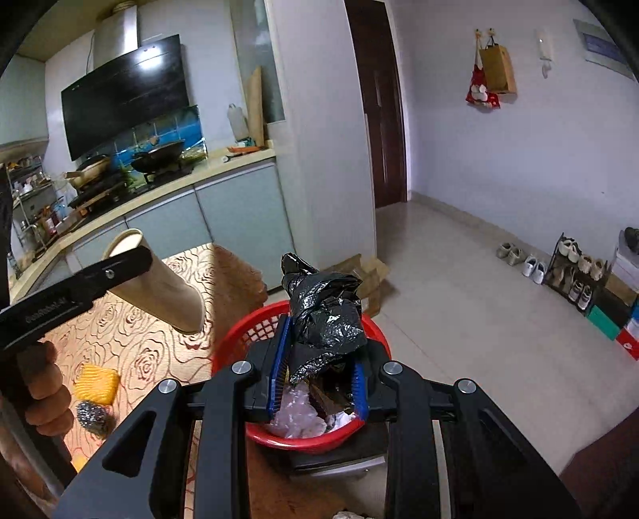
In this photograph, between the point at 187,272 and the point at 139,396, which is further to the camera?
the point at 187,272

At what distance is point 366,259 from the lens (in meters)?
1.158

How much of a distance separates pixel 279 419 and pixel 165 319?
19.9 centimetres

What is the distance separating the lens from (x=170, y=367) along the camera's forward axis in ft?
0.840

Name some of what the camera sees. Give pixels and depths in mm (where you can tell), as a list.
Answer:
- basket [236,339]: 297 mm
- sponge [96,384]
- cardboard box [369,275]: 1026 mm
- crumpled bag [326,315]: 108 mm

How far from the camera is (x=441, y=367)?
0.855 meters

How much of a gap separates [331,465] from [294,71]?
1035mm

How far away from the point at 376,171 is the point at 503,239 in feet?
3.970

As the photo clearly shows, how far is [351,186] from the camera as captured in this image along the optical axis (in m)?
0.954

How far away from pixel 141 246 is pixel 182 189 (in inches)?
37.55

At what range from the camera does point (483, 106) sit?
113.3cm

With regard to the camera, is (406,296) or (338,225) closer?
(338,225)

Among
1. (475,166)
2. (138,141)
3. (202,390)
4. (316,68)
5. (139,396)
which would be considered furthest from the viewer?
(475,166)

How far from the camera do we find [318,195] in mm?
918

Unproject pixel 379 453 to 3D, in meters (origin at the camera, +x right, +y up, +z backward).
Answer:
(0.102, -0.315, -0.304)

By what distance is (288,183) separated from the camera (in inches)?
39.10

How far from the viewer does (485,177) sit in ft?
4.649

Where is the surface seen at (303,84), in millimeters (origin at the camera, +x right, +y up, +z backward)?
(-47, 606, -681)
